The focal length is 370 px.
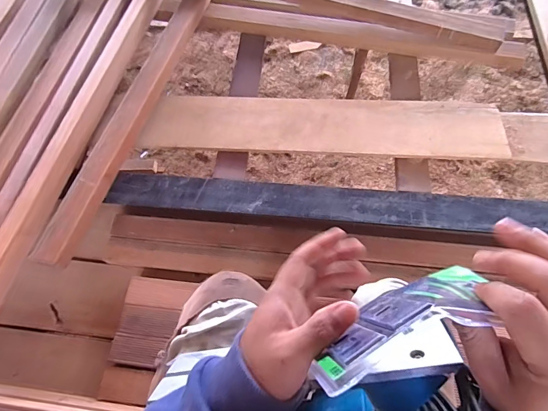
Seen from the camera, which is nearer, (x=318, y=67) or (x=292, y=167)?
(x=292, y=167)

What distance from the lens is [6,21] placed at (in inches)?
50.83

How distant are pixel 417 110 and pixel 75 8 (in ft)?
3.95

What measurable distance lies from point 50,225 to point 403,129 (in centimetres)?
93.4

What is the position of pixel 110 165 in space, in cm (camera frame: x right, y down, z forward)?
(-41.9, -10.2, 94.4)

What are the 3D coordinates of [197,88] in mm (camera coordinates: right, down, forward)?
(-496, -760, 2384)

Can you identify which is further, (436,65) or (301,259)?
(436,65)

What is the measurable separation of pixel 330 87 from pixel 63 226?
6.282ft

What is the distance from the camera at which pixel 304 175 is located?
2048 millimetres

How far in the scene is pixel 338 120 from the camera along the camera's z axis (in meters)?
1.05

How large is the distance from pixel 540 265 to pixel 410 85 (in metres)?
1.07

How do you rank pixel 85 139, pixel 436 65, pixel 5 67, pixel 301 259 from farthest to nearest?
pixel 436 65, pixel 5 67, pixel 85 139, pixel 301 259

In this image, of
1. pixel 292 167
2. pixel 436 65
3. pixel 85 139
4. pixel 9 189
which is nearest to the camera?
pixel 9 189

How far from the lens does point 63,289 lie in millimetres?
1023

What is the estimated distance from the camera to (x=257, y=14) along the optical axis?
135.4 centimetres

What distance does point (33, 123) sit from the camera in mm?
1048

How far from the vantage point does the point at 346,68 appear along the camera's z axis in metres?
2.39

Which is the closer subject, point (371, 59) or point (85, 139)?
point (85, 139)

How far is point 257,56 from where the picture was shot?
123.5 centimetres

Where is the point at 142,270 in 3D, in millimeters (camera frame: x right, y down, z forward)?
(-356, 177, 995)

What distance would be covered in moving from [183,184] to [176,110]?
0.26m

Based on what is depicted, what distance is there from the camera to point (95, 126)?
1088 millimetres

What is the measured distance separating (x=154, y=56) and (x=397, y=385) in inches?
42.56
